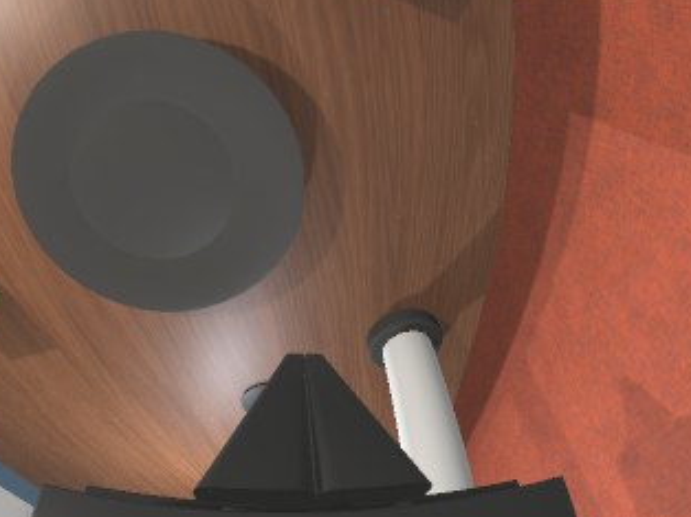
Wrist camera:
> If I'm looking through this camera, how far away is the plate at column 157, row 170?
The camera sees the plate at column 157, row 170 at a depth of 27.6 cm.
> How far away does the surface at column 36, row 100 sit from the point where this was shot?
From the viewpoint of this photo, the surface at column 36, row 100 is 20.3 cm away.
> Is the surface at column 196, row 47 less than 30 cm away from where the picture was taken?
Yep
